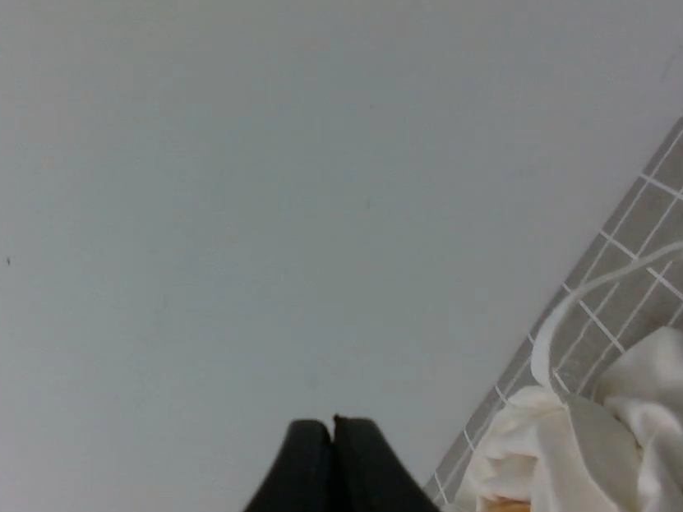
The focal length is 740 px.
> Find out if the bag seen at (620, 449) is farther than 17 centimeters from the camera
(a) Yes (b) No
a
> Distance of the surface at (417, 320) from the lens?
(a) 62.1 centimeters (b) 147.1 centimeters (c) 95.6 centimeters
a
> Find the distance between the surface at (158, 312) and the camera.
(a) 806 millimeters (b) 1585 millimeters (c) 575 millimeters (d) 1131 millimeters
c
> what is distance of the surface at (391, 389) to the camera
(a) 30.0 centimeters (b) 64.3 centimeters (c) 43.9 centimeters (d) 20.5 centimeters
b
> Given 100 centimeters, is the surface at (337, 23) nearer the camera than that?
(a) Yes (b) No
a
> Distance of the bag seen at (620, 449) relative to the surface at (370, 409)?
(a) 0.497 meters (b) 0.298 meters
b
